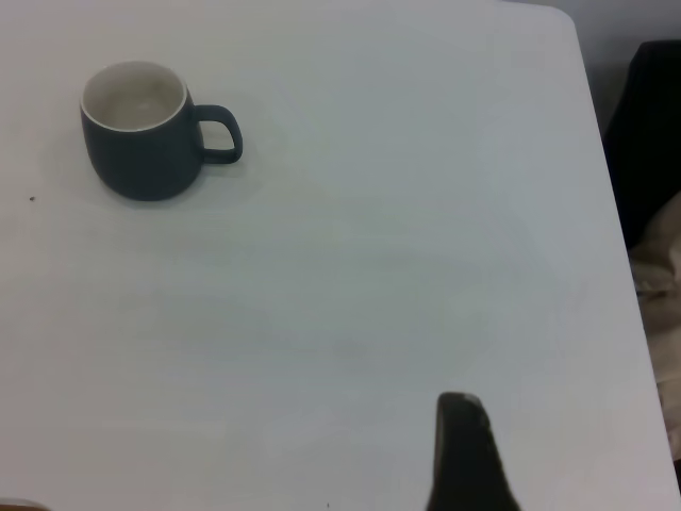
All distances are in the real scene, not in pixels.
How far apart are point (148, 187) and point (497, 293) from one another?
29.7 centimetres

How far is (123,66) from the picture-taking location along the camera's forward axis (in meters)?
0.526

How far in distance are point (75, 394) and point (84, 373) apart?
0.016 m

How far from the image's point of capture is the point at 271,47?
0.640 metres

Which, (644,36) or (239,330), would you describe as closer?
(239,330)

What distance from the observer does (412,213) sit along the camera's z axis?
1.839 feet

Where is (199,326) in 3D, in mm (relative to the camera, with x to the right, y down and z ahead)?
(-103, 50, 493)

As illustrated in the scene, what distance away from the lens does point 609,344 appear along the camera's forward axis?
51.6cm

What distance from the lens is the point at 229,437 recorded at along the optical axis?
0.455 meters

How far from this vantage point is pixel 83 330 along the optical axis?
484 mm

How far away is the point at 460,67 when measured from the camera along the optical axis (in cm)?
65.0

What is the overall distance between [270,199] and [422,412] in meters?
0.218

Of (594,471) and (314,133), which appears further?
(314,133)

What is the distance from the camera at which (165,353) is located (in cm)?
48.0

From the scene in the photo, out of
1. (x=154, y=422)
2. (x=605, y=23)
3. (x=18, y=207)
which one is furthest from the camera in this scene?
(x=605, y=23)

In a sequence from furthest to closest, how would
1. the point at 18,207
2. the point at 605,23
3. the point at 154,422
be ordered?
the point at 605,23, the point at 18,207, the point at 154,422

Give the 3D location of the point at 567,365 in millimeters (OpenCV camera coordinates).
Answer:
(180, 81, 503)

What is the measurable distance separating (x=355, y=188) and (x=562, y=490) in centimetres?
28.7

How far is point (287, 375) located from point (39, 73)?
0.366 meters

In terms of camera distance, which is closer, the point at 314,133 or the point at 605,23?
the point at 314,133

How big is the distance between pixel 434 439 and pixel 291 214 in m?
0.216

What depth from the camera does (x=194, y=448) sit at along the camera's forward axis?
449mm

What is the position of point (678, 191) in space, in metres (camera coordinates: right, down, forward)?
(0.427, -0.087, 0.813)
